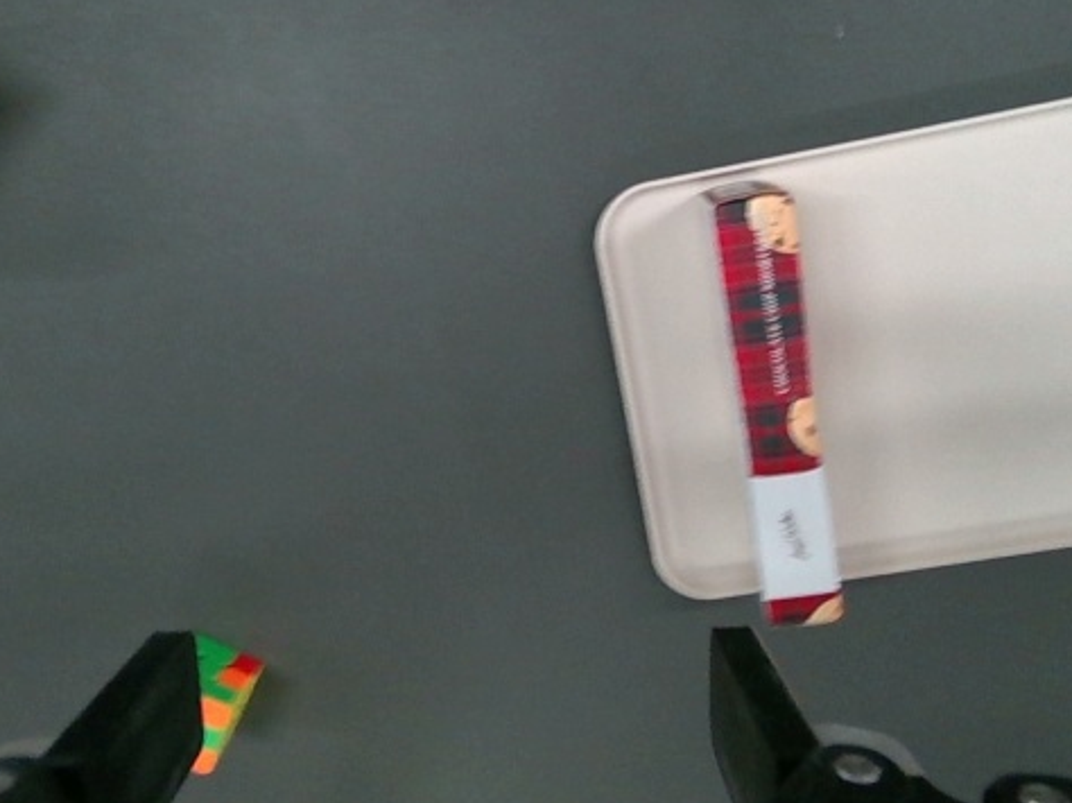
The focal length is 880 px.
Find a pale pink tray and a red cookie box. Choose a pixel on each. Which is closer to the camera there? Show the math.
Pale pink tray: pixel (1003, 317), depth ≈ 50.7 cm
Red cookie box: pixel (774, 396), depth ≈ 44.6 cm
Depths: 44.6 < 50.7
Answer: red cookie box
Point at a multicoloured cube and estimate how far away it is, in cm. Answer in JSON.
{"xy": [225, 697], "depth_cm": 56.7}
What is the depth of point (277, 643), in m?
0.600
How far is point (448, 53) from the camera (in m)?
0.505
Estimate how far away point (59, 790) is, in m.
0.108
